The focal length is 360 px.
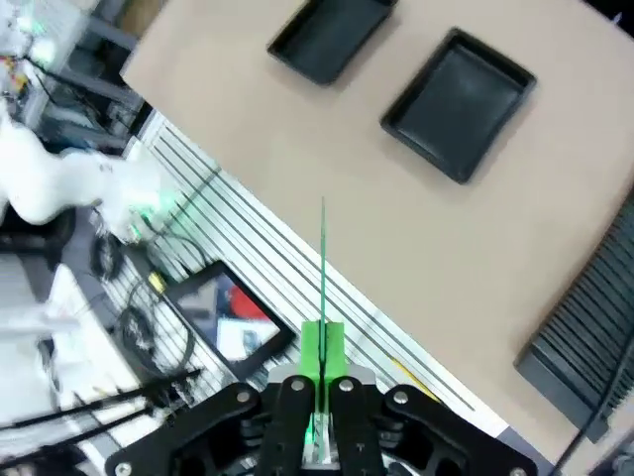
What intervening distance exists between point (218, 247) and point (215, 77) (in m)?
0.35

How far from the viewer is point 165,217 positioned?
800 millimetres

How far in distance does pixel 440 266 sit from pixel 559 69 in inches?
13.30

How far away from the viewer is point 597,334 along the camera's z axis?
33.8 centimetres

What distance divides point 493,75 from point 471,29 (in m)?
0.09

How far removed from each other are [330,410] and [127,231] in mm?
825

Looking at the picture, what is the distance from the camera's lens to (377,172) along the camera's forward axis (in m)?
0.48

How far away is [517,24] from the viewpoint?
1.281 ft

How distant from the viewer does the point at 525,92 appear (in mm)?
371

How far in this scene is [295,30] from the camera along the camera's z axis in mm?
510

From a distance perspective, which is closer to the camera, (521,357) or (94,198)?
(521,357)

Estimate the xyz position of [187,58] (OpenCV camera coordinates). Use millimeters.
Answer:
(-259, -382, 612)

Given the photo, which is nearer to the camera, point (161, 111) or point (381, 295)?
point (381, 295)

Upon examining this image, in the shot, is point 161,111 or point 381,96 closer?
point 381,96

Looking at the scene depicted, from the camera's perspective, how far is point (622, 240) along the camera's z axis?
0.33 m

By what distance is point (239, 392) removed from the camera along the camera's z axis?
101 millimetres

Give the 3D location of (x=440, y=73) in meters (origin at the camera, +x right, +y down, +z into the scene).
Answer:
(0.175, -0.244, 0.437)

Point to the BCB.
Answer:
(324,260)
